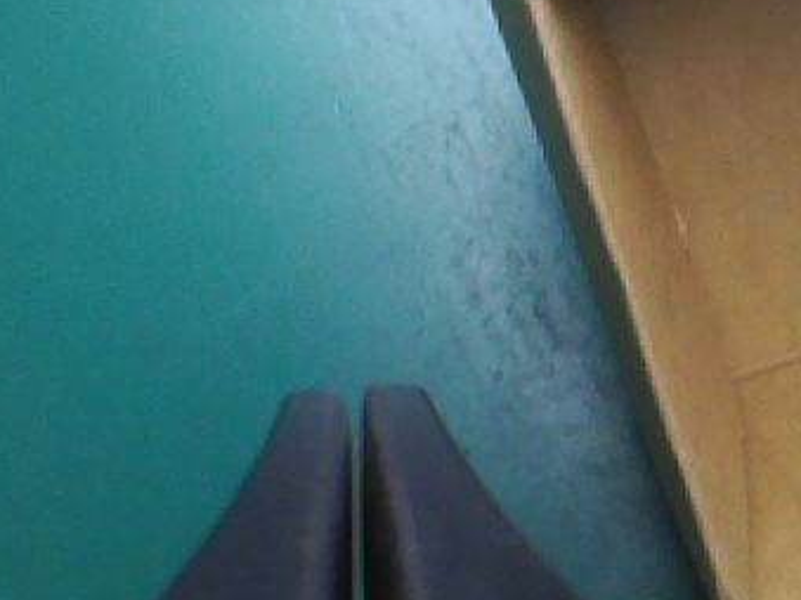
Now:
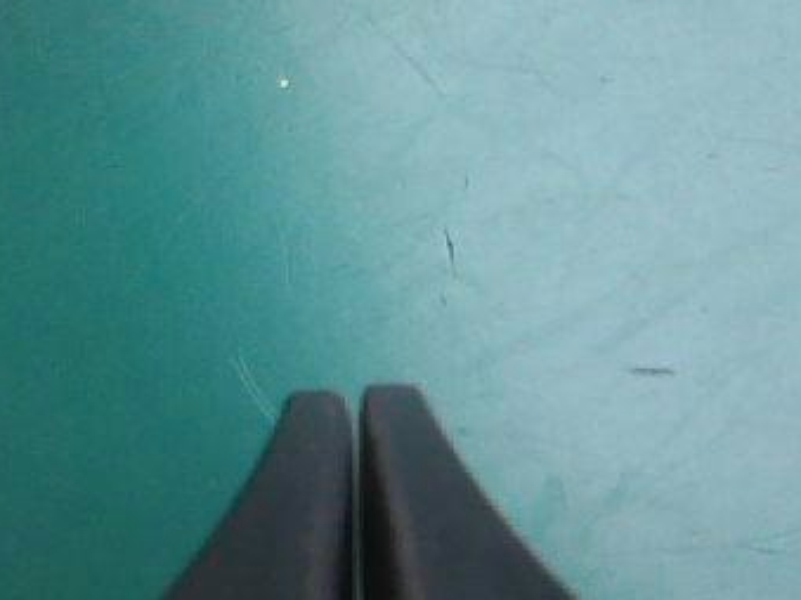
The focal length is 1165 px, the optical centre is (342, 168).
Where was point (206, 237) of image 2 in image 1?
out of view
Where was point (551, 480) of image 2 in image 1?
out of view
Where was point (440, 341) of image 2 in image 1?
out of view
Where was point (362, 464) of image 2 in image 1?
on the gripper
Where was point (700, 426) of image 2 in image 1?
out of view
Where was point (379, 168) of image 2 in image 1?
out of view
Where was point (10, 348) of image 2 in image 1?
out of view
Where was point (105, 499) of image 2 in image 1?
out of view
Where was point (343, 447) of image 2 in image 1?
on the gripper
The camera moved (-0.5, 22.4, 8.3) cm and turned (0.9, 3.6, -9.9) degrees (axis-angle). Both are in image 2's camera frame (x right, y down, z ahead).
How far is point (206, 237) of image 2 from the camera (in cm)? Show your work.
Same point in image 1: out of view, so can't triangulate
Depth ~ 27.3 cm
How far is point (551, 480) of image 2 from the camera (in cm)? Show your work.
Same point in image 1: out of view, so can't triangulate
Depth ~ 24.8 cm
